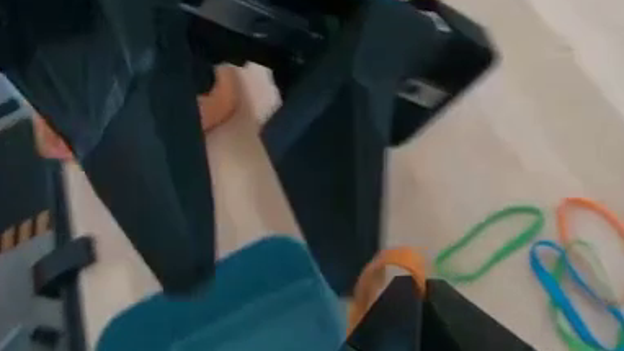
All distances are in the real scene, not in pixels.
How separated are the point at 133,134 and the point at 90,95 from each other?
0.02m

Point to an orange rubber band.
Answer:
[376, 276]

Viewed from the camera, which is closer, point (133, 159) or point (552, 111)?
point (133, 159)

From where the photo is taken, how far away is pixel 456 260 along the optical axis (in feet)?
1.10

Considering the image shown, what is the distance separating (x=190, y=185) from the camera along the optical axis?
0.304 feet

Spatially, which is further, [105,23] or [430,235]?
[430,235]

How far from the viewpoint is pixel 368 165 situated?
12.3 cm

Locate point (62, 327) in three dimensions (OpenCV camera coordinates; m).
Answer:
(-0.195, 0.120, 0.433)

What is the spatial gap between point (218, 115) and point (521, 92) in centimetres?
24.2

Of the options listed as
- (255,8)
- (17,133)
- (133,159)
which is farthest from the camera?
(17,133)

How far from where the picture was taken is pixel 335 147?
13.1 cm

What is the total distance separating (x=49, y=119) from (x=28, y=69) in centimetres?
1.4

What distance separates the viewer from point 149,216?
9.5 cm

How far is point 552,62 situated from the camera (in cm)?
37.2

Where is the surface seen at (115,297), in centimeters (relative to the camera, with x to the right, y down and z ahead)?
(-15.2, 9.6, 42.5)

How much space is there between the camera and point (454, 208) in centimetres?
35.2

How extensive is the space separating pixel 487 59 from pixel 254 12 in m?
0.08

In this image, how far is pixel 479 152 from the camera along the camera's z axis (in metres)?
0.36
